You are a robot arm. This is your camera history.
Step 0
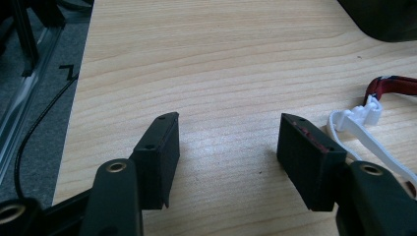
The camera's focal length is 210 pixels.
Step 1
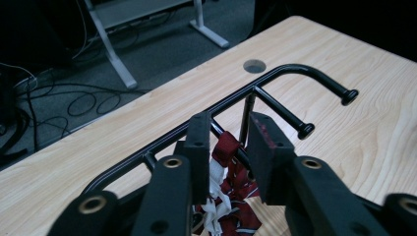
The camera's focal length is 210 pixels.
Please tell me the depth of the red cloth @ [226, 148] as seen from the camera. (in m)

0.119 metres

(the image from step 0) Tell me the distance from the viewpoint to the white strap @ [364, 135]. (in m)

0.102 metres

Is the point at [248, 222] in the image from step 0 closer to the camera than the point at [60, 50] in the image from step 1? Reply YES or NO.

YES

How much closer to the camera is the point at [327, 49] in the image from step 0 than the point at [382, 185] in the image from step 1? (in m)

0.143 metres

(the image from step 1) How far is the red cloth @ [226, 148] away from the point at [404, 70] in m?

0.509 metres

